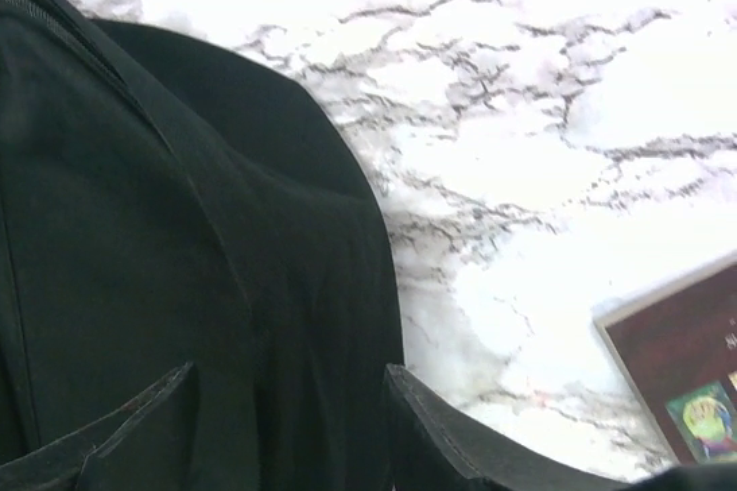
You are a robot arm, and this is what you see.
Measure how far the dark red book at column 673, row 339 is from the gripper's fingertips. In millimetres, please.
Distance is 151 millimetres.
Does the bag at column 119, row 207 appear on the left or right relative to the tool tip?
I'm going with left.
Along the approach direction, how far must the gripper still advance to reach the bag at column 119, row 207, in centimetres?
Close to 11.3 centimetres.
